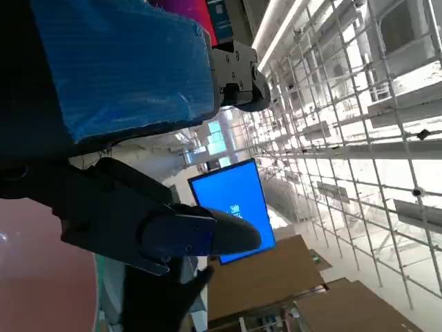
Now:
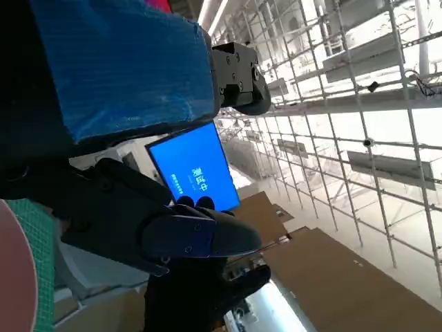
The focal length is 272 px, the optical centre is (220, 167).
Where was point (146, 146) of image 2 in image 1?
[188, 180]
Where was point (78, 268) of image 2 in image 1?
[114, 292]
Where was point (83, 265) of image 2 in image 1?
[119, 290]
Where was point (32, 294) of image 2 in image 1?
[92, 304]
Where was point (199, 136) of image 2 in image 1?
[239, 174]
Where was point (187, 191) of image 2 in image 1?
hidden
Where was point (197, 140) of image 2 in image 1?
[237, 178]
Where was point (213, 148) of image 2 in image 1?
[252, 186]
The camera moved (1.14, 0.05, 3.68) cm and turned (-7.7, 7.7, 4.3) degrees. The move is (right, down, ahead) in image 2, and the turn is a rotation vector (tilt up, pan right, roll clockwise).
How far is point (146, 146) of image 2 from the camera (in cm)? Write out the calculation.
Same point in image 1: (188, 180)
Lens distortion: small
Corrected for the turn = (188, 180) rotated by (7.7, -7.7, -4.3) degrees = (150, 147)
Disparity in x = 150 - 146 = 4 px, too small to triangulate
Depth by eye: about 132.5 cm
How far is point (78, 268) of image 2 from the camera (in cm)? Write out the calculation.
Same point in image 1: (114, 292)
Lens distortion: small
Corrected for the turn = (114, 292) rotated by (7.7, -7.7, -4.3) degrees = (85, 265)
Disparity in x = 85 - 78 = 7 px, too small to triangulate
Depth by eye: about 108.1 cm
